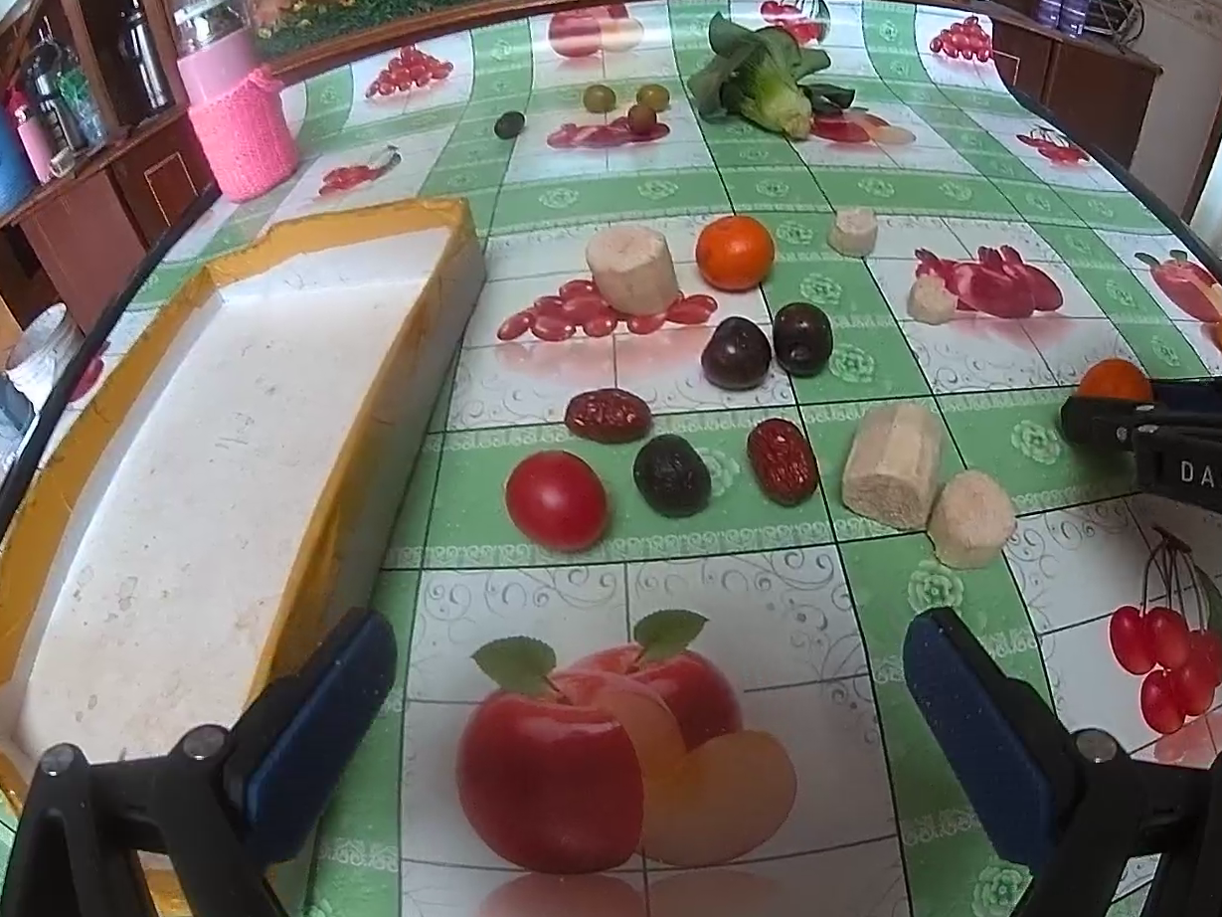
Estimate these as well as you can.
distance the orange @ (1114, 377) and the tomato @ (557, 499)
In centimetres, please. Return JSON.
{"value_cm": 21.6}
Teleop here, how wide is the tomato so I can set the jaws in centimetres? Return JSON.
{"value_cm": 3.4}
Next: the orange or the pink cup, which is closer to the camera? Return JSON.
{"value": "orange"}
